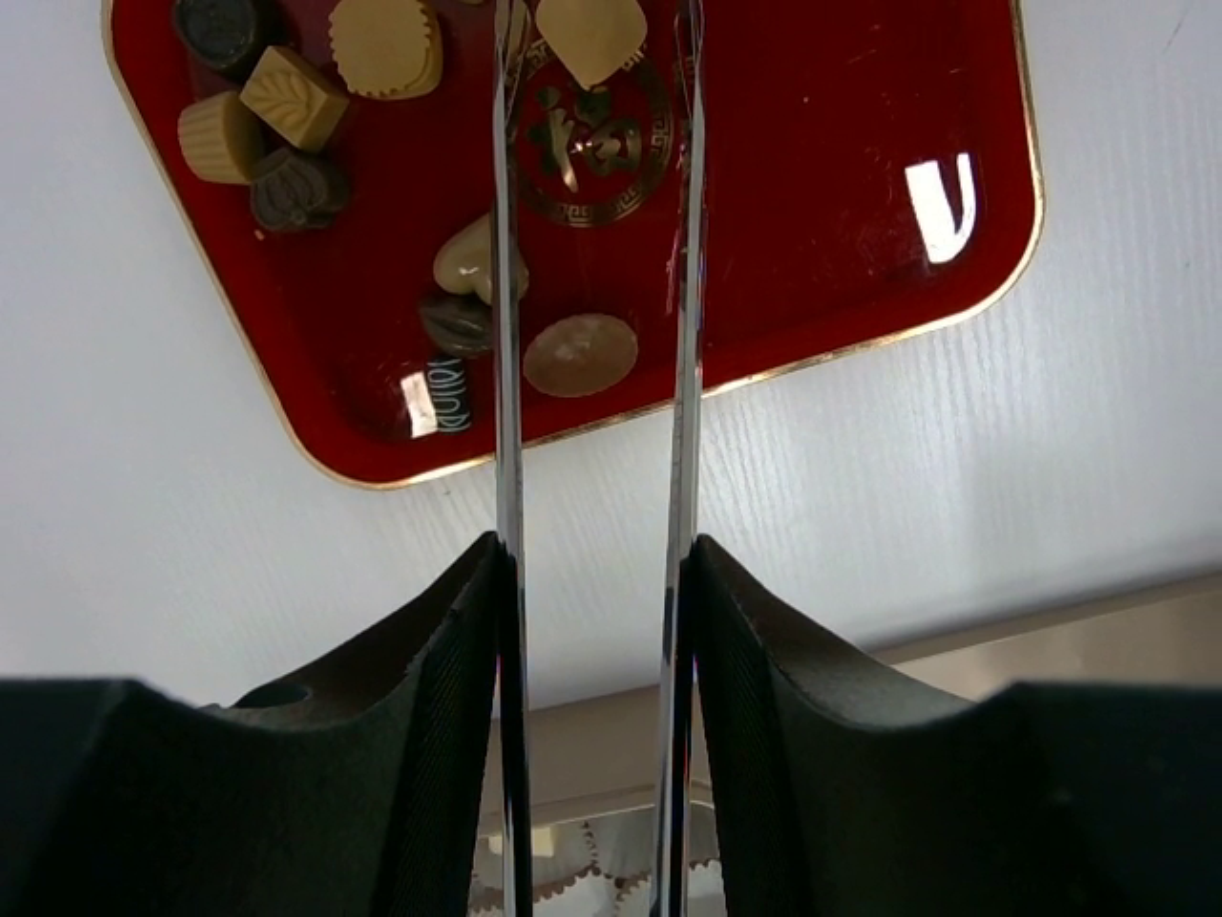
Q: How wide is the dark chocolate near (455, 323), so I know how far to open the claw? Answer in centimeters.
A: about 2.2 cm
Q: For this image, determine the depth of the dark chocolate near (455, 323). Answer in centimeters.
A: about 23.8 cm
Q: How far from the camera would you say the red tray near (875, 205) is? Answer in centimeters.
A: about 22.9 cm
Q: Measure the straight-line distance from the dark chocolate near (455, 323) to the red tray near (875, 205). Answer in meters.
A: about 0.136 m
